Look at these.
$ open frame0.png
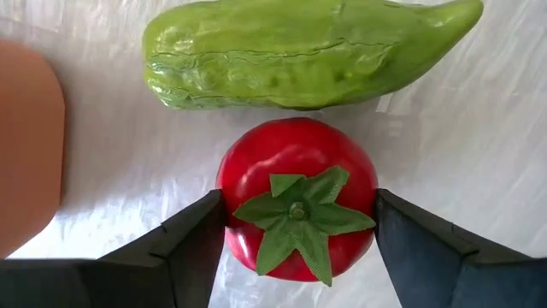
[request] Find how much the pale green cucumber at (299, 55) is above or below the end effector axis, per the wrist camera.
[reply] 5.5 centimeters up
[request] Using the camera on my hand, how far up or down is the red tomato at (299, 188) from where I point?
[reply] 1.6 centimeters up
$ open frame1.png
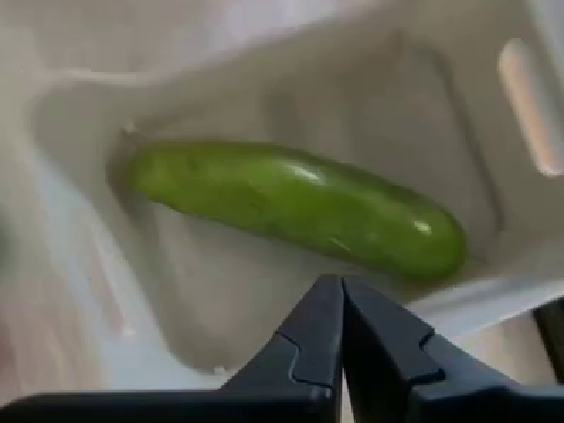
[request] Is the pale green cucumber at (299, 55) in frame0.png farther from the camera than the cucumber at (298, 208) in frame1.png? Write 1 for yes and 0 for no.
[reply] 0
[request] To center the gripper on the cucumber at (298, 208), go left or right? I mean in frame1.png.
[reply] left
